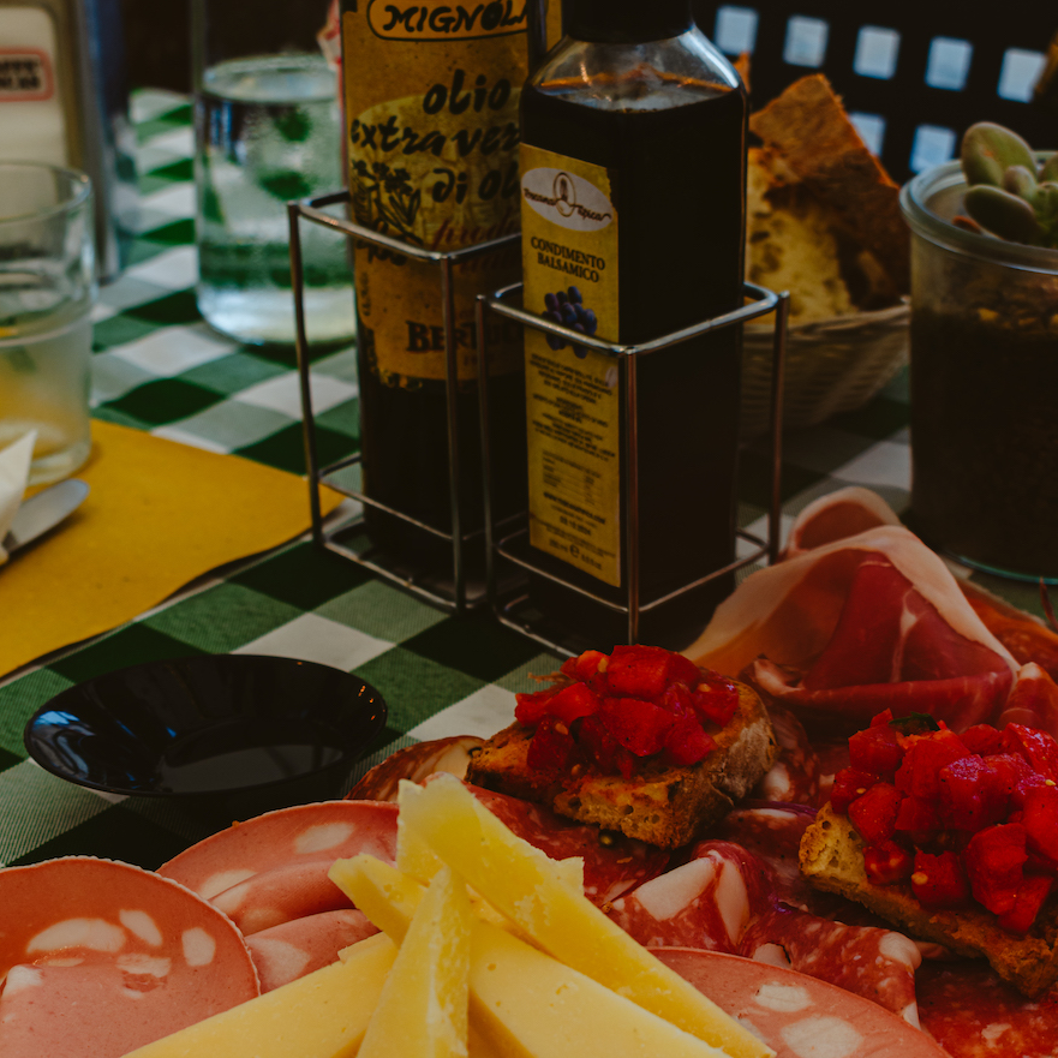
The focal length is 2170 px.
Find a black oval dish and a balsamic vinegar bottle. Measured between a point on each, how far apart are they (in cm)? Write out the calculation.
Black oval dish: pixel (213, 730), depth ≈ 51.6 cm
Balsamic vinegar bottle: pixel (635, 240), depth ≈ 50.7 cm
Offset in the image plane ≈ 15.2 cm
Depth offset = 51.6 - 50.7 = 0.9 cm
Distance = √(offset in the image plane² + depth offset²) = √(15.2² + 0.9²) = 15.2 cm
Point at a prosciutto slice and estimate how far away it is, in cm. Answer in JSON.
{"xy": [860, 628], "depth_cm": 52.2}
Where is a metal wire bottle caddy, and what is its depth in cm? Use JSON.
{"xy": [496, 524], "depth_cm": 59.7}
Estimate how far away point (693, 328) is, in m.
0.524
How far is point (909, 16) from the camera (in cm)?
77.2
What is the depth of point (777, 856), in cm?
47.4
